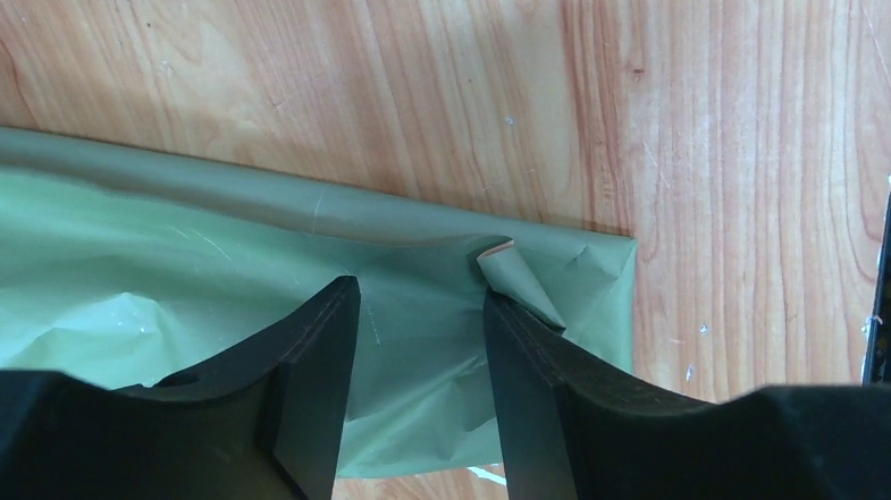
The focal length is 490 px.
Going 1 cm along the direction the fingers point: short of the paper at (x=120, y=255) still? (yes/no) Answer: Yes
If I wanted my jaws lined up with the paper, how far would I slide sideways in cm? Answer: 10.6 to the left
